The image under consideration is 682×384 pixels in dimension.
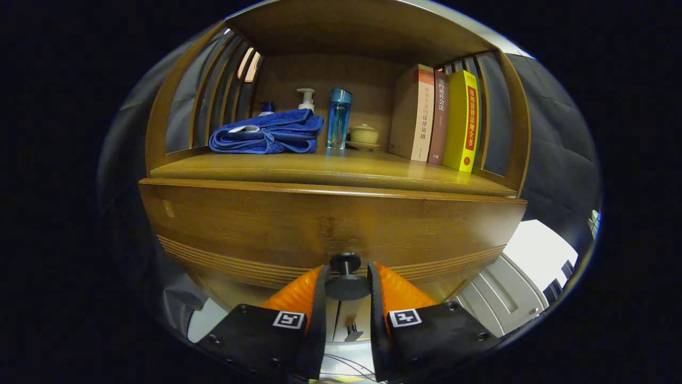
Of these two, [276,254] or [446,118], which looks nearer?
[276,254]

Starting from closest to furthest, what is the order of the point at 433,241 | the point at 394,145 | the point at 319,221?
the point at 319,221, the point at 433,241, the point at 394,145

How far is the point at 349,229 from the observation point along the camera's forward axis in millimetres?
139

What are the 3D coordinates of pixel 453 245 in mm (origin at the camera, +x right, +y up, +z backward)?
(123, -61, -166)

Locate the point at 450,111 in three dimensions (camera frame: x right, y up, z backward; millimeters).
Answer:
(238, 228, -295)

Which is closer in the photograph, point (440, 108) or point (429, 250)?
point (429, 250)

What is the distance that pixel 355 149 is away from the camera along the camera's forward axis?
43.3 cm

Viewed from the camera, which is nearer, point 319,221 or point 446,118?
point 319,221

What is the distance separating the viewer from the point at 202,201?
0.117m

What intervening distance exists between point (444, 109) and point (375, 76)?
10.19 inches

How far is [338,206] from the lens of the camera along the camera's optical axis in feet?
0.428

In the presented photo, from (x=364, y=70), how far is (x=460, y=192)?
50.6 centimetres

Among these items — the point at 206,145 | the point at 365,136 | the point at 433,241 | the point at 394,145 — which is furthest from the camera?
the point at 394,145

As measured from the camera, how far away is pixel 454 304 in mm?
62

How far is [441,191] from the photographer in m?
0.158

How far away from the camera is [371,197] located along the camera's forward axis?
131mm

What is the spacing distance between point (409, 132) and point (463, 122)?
0.424ft

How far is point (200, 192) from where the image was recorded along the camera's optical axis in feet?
0.374

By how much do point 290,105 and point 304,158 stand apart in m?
0.344

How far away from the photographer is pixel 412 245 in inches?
6.11

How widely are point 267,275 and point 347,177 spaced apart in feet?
0.457

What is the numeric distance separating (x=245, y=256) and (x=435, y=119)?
43.3 centimetres

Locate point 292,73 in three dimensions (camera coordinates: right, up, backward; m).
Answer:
(-0.160, 0.431, -0.373)
